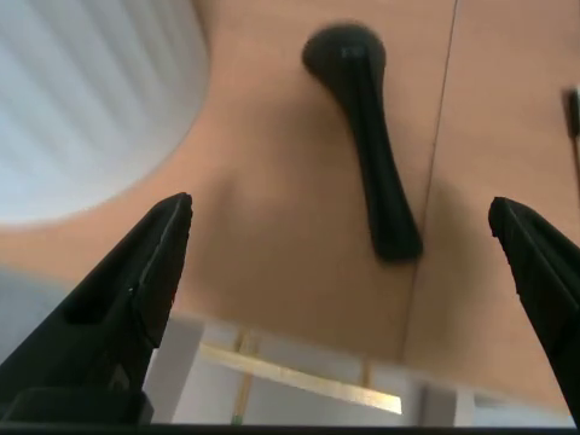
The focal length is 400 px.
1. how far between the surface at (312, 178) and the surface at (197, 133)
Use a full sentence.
Measured in 3D, the distance from the surface at (312, 178) to the surface at (197, 133) is 65 mm.
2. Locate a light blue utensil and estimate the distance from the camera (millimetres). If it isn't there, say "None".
None
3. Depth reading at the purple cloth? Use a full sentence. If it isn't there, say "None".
None
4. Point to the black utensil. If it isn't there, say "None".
(365, 144)
